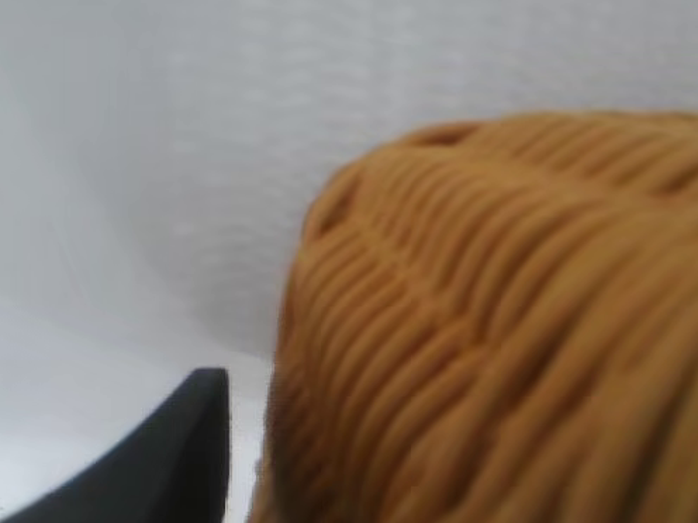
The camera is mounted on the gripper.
Estimate the true distance between the spot at (9,16) and the spot at (152,115).
distance from the spot at (9,16) to the spot at (152,115) is roughly 3.9 centimeters

The spot at (0,20) or the spot at (145,211): which one is farther away from the camera?
Between the spot at (0,20) and the spot at (145,211), the greater distance from the camera belongs to the spot at (145,211).

depth of the spot at (254,111)
Along the camera's viewing axis, the spot at (254,111) is 19.5 centimeters out.

So how far away from us is the spot at (9,16) in this picture?
The camera sees the spot at (9,16) at a depth of 16.9 centimeters.

From where the camera stands, is the spot at (111,464) or the spot at (152,115) closer?
Looking at the spot at (111,464) and the spot at (152,115), what sits nearer the lens is the spot at (111,464).

